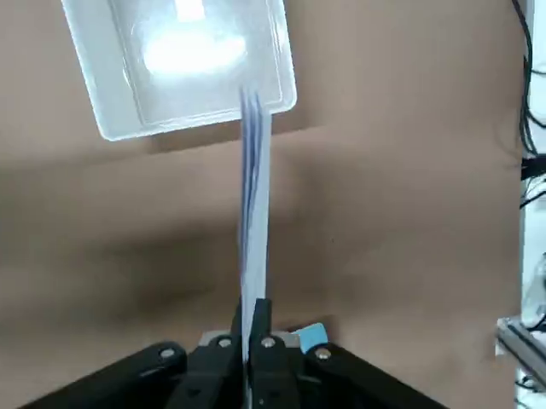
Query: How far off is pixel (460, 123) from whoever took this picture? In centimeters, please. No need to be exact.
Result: It's roughly 49 cm from the lens.
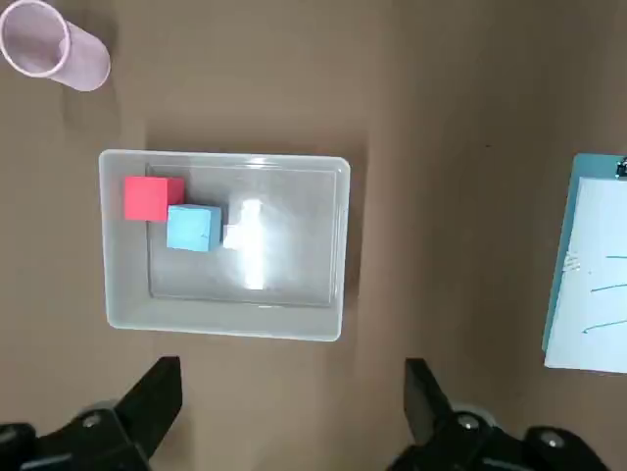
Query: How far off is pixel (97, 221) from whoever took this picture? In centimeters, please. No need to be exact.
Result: It's roughly 60 cm from the lens.
